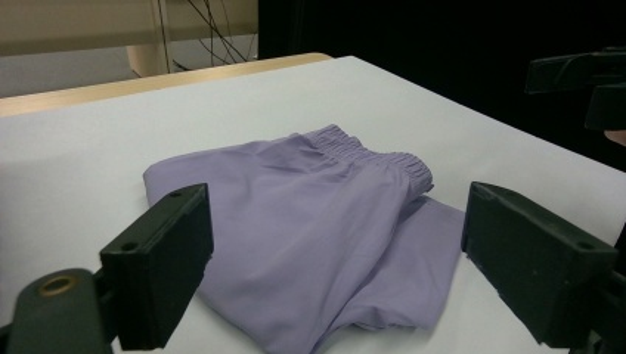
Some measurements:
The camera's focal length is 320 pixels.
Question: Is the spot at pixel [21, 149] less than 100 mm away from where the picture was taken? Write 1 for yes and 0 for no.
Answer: 0

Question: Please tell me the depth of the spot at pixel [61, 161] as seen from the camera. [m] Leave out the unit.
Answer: 0.301

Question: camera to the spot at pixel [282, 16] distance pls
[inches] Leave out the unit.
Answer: 57.8

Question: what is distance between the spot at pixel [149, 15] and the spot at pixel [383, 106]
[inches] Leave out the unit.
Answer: 56.9

